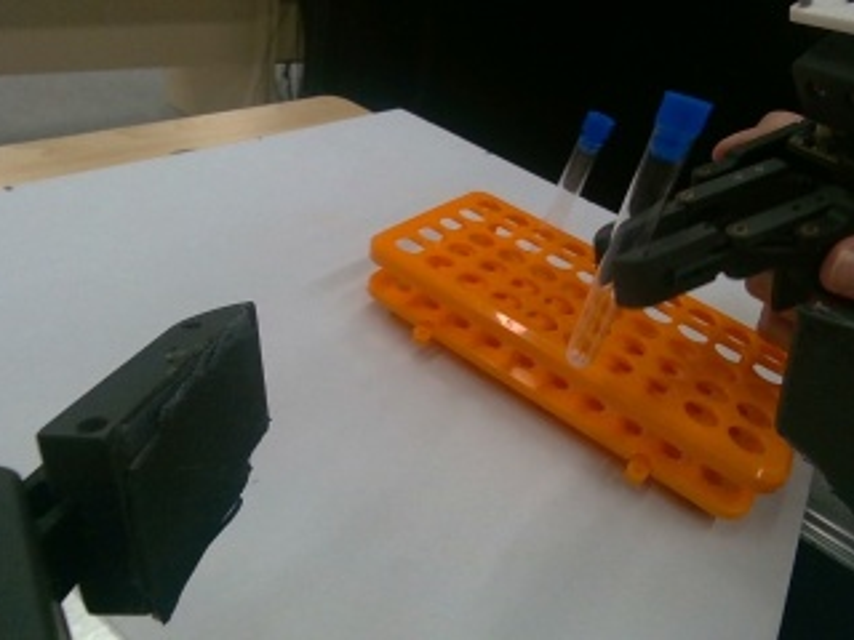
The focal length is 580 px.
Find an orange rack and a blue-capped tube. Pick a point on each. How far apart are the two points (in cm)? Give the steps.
Orange rack: pixel (484, 276), depth: about 32.9 cm
Blue-capped tube: pixel (684, 113), depth: about 19.4 cm
Difference across the image: about 7.6 cm
Depth difference = 32.9 - 19.4 = 13.5 cm
Total distance = sqrt(difference across the image^2 + depth difference^2) = sqrt(7.6^2 + 13.5^2) = 15.5 cm
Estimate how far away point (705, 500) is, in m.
0.276
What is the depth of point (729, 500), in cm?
27.2
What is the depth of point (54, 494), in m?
0.063
